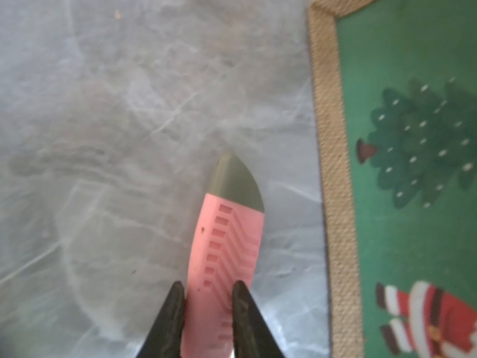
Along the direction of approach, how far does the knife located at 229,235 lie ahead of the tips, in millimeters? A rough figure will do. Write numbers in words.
Ten millimetres
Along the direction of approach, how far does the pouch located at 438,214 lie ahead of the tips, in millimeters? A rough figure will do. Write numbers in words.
Fifteen millimetres
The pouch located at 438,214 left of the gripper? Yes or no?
No
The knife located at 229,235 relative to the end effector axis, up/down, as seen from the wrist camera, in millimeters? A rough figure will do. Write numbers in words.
Twenty-two millimetres up
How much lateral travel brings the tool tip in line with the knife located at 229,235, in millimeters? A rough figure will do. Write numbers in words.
Ten millimetres to the right
